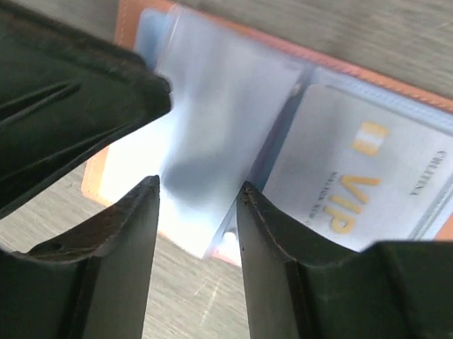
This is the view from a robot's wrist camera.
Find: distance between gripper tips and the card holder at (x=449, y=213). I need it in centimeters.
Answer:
roughly 10cm
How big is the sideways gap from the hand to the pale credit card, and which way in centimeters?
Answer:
right: 6cm
